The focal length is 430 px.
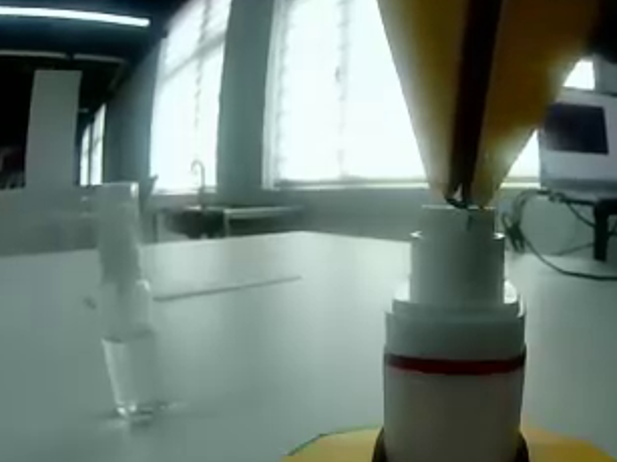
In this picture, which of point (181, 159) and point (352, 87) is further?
point (181, 159)

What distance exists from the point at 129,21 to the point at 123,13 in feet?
0.37

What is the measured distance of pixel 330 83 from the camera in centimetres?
186.9

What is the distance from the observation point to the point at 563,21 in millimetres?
63

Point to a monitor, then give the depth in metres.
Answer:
(601,139), 0.783 metres

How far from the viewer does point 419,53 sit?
0.08m

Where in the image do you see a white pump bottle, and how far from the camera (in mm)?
(453, 444), 75 mm

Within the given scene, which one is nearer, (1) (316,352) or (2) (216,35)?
(1) (316,352)

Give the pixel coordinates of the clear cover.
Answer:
(127, 328)

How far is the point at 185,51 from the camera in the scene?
3.16 meters

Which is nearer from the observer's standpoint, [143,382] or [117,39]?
[143,382]

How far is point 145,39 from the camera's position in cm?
389.8

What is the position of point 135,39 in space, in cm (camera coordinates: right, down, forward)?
(-191.2, -193.6, 385.6)

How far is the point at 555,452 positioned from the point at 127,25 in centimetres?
451.0

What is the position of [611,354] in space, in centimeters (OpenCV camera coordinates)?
(20.5, 8.6, 23.0)

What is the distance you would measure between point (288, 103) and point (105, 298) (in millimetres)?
2039

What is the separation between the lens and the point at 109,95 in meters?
4.73

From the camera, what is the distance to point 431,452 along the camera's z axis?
0.08 meters

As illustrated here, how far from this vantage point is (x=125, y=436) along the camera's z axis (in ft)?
0.62

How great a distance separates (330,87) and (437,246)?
75.25 inches
